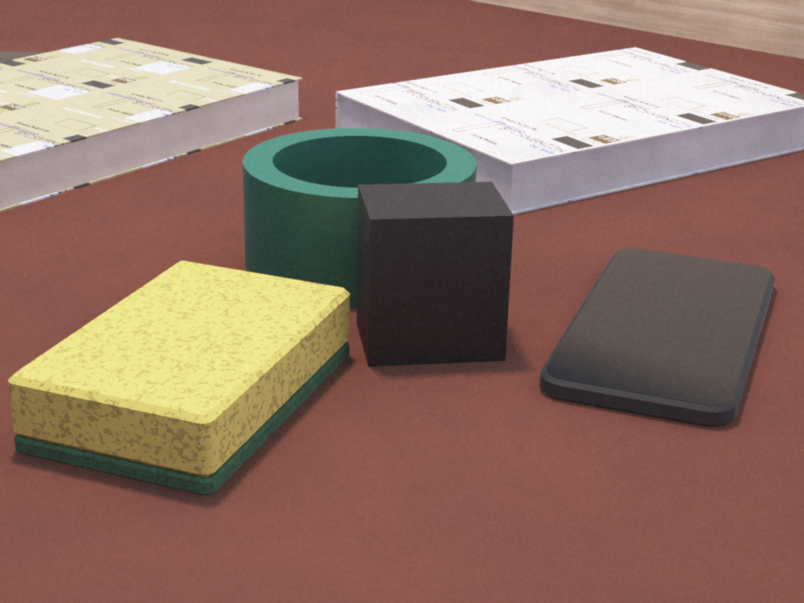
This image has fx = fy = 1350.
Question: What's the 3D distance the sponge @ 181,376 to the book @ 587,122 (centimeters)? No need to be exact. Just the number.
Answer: 36

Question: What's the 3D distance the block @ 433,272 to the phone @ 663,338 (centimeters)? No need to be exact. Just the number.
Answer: 10

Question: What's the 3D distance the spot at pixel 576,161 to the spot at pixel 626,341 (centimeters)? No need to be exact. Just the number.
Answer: 19

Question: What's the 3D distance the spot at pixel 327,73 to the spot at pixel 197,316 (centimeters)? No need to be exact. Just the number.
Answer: 48

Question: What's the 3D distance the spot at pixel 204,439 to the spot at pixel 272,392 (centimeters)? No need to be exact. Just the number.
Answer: 4

